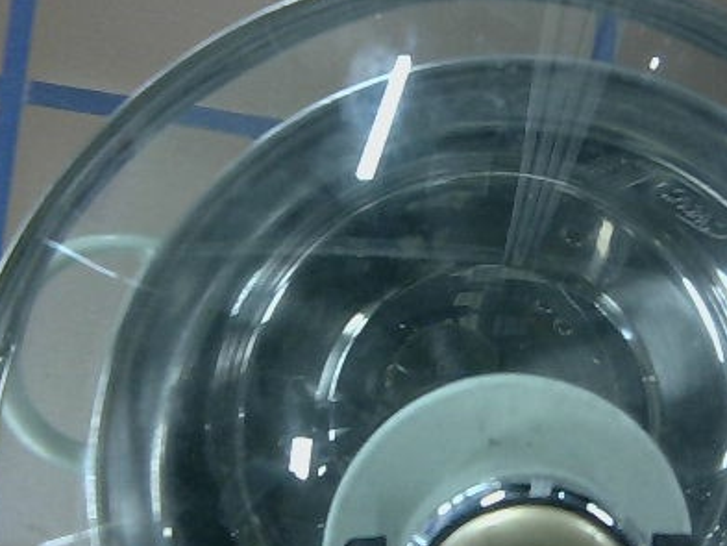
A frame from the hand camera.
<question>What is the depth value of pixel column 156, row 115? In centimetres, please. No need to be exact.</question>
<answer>18</answer>
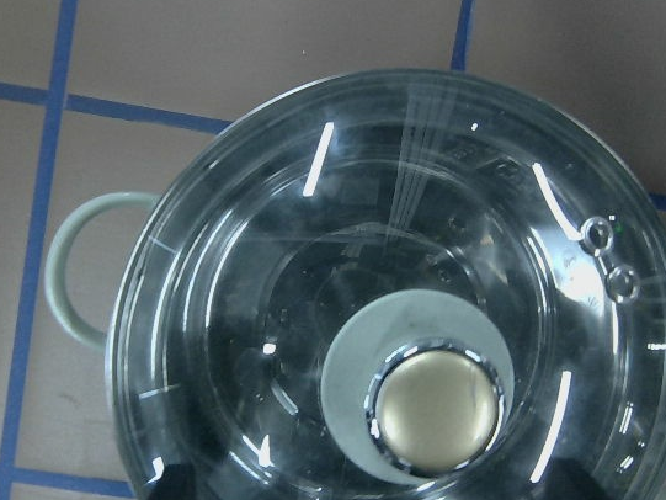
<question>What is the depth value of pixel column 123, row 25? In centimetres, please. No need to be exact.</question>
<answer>35</answer>
